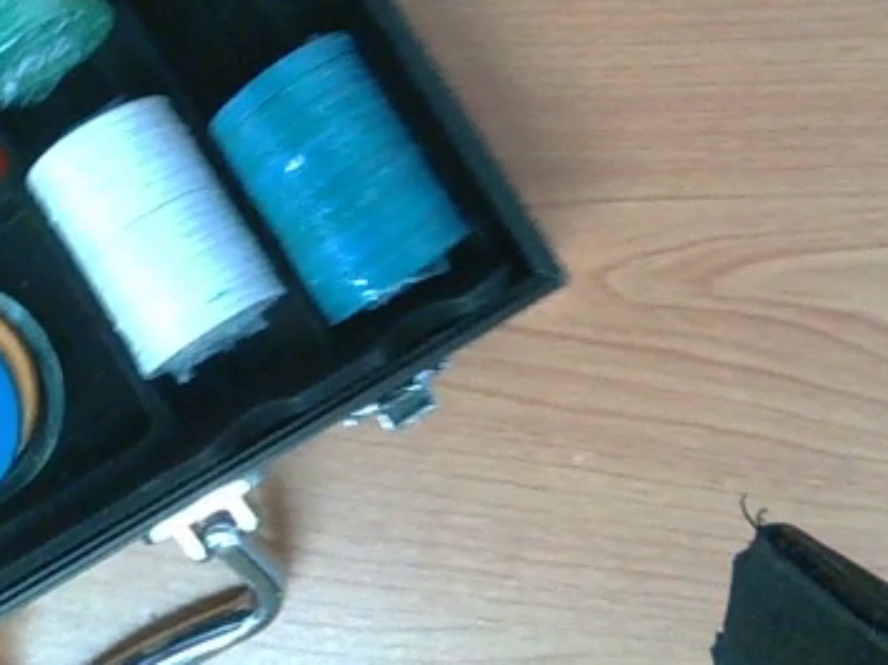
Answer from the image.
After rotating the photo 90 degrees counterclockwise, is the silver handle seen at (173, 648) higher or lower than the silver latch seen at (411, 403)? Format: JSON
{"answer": "lower"}
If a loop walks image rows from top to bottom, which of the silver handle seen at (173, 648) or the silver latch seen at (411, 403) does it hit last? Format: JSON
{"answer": "the silver handle"}
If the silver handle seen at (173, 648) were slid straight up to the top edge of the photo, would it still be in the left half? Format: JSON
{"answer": "yes"}
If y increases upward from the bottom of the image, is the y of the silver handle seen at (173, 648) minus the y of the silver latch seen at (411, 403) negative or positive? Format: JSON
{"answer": "negative"}
